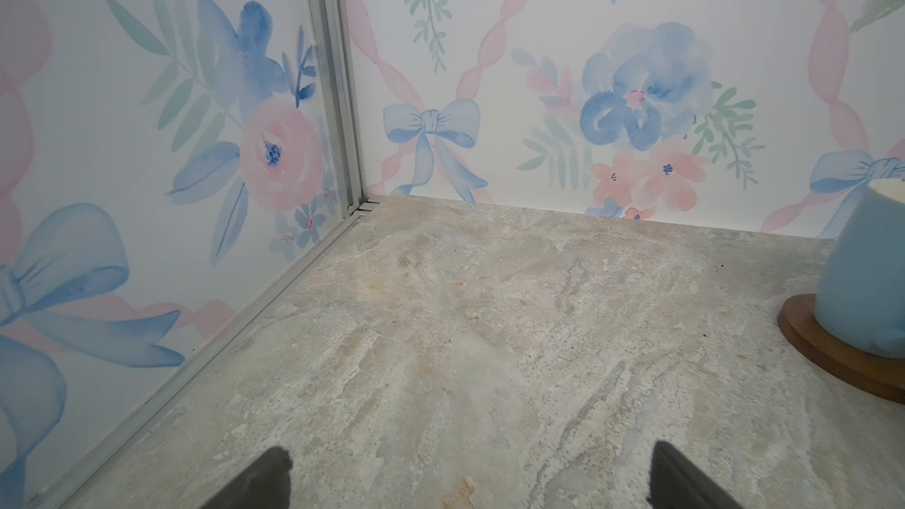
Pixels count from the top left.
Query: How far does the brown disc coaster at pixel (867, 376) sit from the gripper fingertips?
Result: 32.4 cm
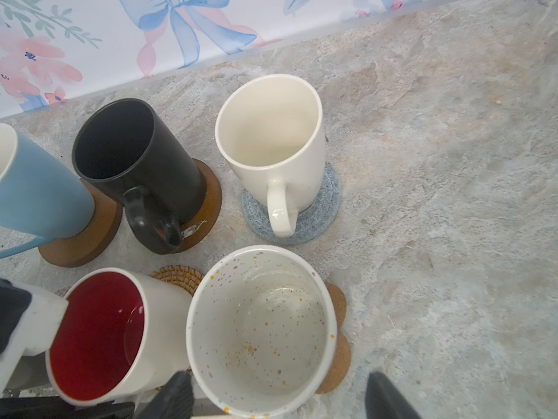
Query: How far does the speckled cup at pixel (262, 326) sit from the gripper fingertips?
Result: 16.2 cm
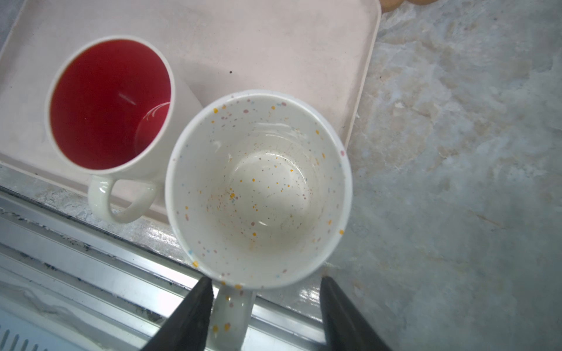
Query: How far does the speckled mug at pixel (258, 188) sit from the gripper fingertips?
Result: 9.5 cm
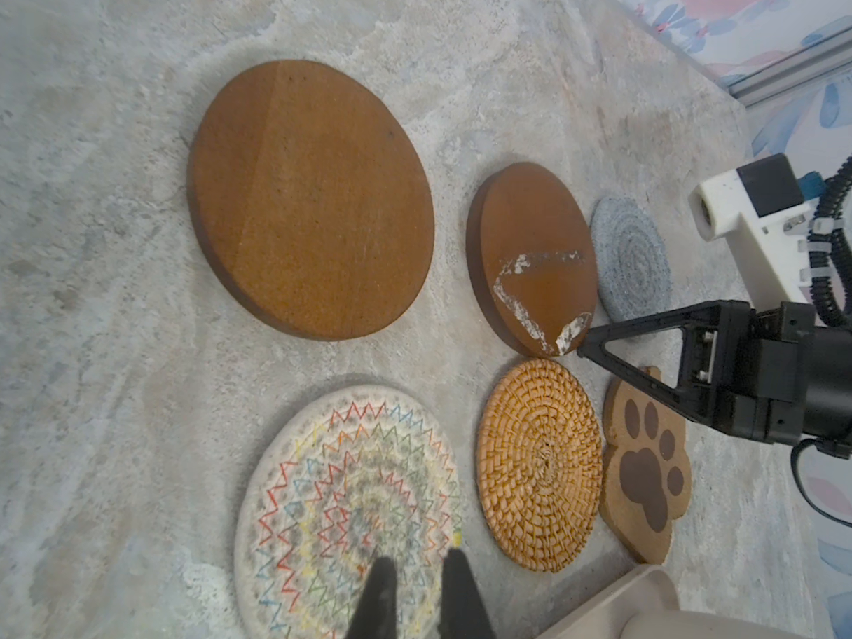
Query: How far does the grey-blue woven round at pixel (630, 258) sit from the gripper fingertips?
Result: 31.8 cm
